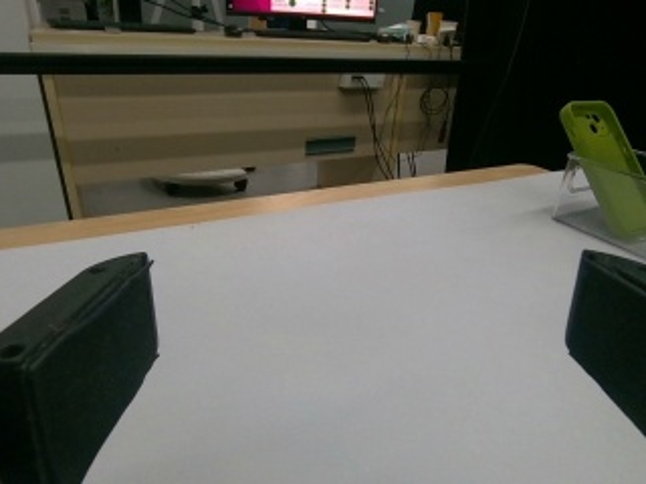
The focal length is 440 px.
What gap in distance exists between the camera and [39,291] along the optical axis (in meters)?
0.305

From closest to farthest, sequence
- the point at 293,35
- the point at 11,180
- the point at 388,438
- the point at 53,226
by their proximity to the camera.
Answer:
the point at 388,438 < the point at 53,226 < the point at 11,180 < the point at 293,35

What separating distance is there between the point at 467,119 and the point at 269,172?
1225 mm

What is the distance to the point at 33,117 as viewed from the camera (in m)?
1.156

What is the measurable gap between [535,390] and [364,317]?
11.1 cm

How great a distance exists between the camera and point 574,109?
0.478 m

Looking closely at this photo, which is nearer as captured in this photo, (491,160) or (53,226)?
(53,226)

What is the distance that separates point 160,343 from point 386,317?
149mm

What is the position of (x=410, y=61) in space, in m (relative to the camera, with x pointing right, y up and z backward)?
(0.258, 0.533, -1.293)

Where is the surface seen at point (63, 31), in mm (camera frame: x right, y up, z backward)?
(-696, 566, -1151)

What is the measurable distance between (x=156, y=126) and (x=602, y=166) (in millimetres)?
1238

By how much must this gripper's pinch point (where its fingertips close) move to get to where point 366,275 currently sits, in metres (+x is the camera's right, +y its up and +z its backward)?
(0.028, -0.020, -0.242)

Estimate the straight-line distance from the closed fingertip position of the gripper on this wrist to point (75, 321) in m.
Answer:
0.066

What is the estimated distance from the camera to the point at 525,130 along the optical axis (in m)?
1.333

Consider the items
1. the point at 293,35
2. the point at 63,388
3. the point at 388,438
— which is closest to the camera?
the point at 63,388

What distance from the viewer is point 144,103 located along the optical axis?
1.294 m

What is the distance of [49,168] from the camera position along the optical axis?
1.223 meters

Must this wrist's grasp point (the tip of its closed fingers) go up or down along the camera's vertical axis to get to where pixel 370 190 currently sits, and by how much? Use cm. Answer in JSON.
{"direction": "up", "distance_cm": 7.7}

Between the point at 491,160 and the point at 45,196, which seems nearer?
the point at 45,196

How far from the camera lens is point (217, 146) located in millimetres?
1460

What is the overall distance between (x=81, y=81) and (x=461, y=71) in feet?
3.717

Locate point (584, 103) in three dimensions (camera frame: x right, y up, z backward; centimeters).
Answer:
(28.5, 15.1, -48.0)

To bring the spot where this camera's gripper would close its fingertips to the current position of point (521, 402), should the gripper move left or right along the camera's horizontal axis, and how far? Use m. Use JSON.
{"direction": "right", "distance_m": 0.102}

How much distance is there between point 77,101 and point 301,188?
120.1cm

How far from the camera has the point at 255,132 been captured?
150.0 centimetres

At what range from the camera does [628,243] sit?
0.418m

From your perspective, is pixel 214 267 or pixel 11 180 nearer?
pixel 214 267
